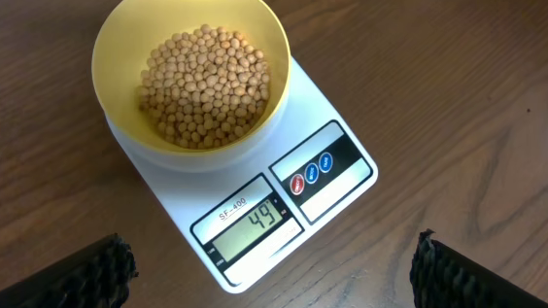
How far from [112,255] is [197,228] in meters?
0.139

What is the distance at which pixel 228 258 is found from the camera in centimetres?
23.2

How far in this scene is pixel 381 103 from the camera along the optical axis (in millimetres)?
285

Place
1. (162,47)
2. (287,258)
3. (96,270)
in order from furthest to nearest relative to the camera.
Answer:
1. (287,258)
2. (162,47)
3. (96,270)

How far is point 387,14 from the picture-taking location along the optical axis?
30.4 cm

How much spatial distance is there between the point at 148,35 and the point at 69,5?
12.8 centimetres

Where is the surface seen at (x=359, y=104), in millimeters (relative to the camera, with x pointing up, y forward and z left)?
(45, 283, -77)

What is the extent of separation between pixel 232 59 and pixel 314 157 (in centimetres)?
9.7

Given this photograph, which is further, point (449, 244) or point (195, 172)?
point (449, 244)

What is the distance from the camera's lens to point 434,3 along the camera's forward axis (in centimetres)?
31.1

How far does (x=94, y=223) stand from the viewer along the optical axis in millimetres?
246

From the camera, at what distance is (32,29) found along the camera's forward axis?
0.274 meters

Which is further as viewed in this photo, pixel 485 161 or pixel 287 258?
pixel 485 161

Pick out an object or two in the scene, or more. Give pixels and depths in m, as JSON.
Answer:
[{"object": "white scale", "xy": [283, 189], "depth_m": 0.243}, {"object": "pale yellow bowl", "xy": [190, 63], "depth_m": 0.226}]

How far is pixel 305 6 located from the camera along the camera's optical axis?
0.980ft

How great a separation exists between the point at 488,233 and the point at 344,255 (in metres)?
0.128

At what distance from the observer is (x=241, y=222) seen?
23.6cm

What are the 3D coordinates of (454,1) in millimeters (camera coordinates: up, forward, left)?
(155, 314, -184)
